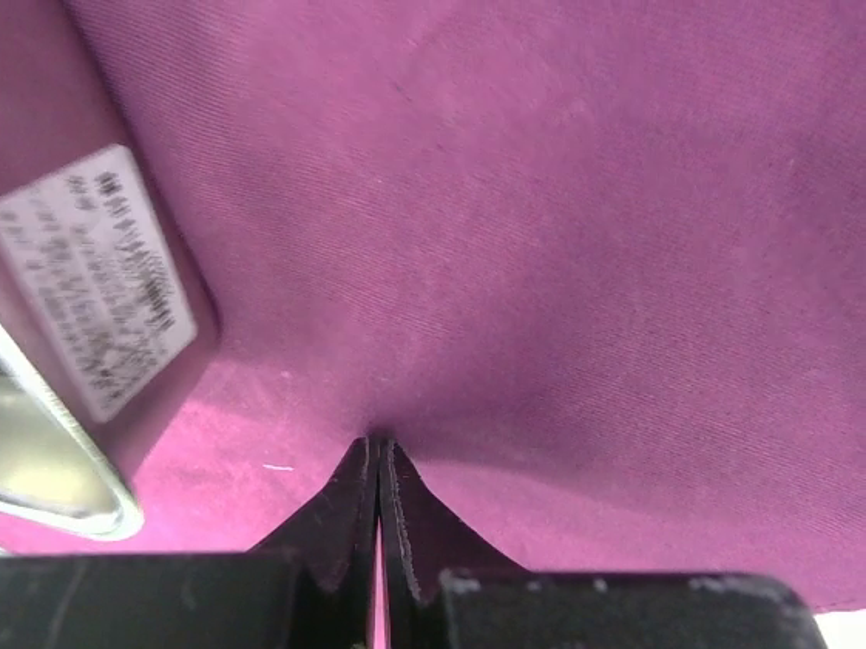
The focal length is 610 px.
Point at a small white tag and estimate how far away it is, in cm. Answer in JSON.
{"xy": [79, 235], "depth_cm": 9.5}
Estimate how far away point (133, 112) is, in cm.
10.3
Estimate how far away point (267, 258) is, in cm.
11.8
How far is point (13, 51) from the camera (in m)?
0.082
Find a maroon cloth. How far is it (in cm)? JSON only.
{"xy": [542, 238], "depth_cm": 9.5}
